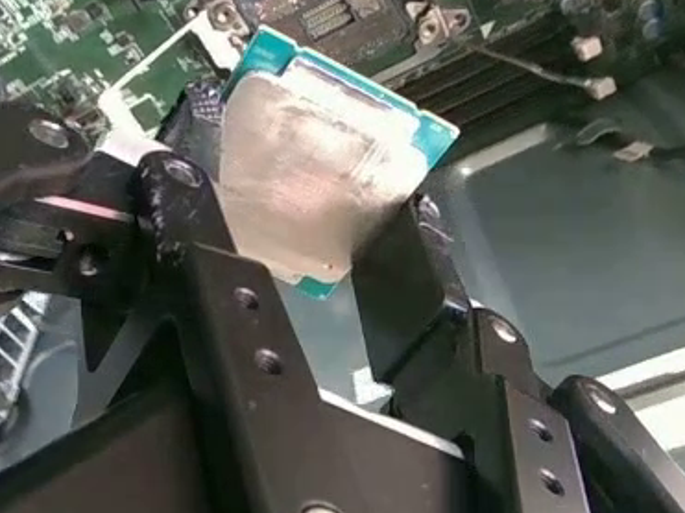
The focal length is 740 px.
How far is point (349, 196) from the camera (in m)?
0.148
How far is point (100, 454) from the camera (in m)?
0.066
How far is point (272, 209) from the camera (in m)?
0.150
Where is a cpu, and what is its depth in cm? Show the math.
Pixel: (318, 185)
Endpoints: (222, 120), (388, 213)
Size in pixels = √((388 - 222)² + (213 - 120)²) = 190 px
Real size ≈ 3.9 cm
Distance = focal length × real size / size in pixels = 740 × 3.9 / 190 = 15.2 cm
